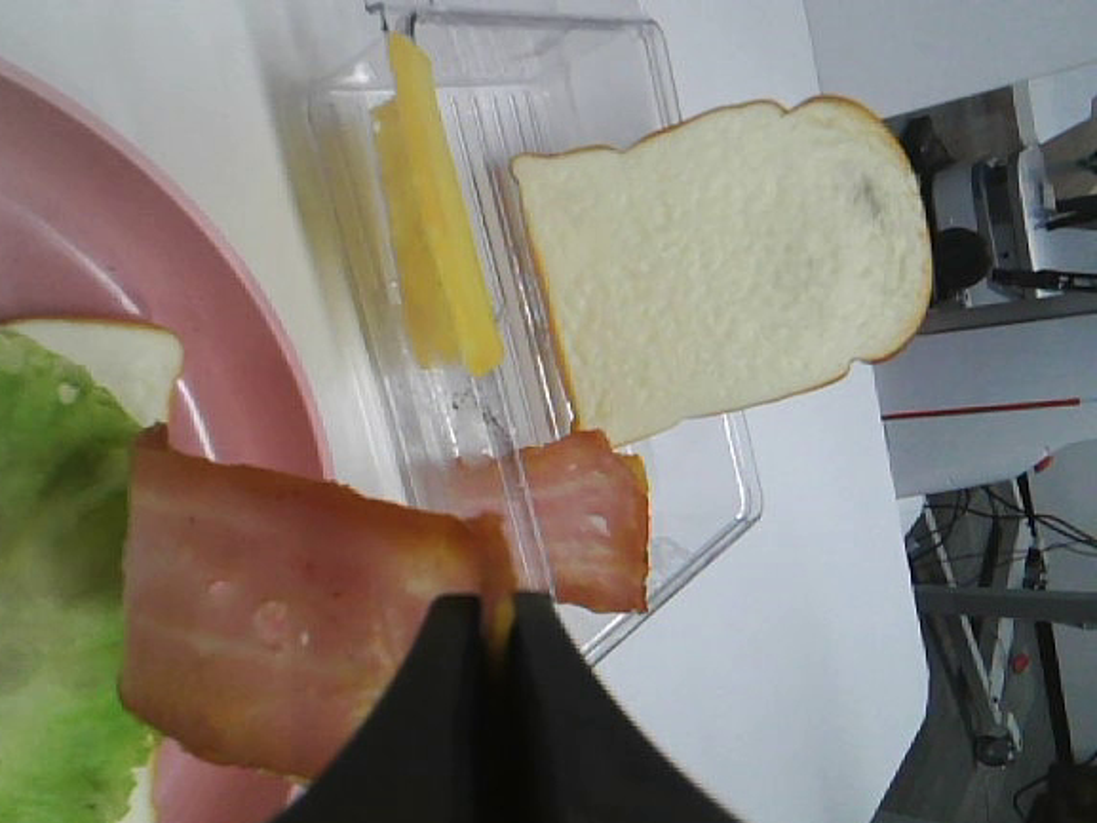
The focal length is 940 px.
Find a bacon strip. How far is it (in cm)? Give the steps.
Pixel: (280, 590)
Endpoints: (257, 766), (332, 484)
Size in the image = sqrt((332 - 257)**2 + (766 - 484)**2) = 292 px
Actual size ~ 4.7 cm
Distance = focal length * actual size / size in the image = 940 * 4.7 / 292 = 15.1 cm
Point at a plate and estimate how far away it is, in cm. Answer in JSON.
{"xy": [21, 213], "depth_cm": 19.9}
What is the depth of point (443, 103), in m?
0.311
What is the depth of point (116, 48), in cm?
23.2
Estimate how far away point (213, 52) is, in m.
0.252
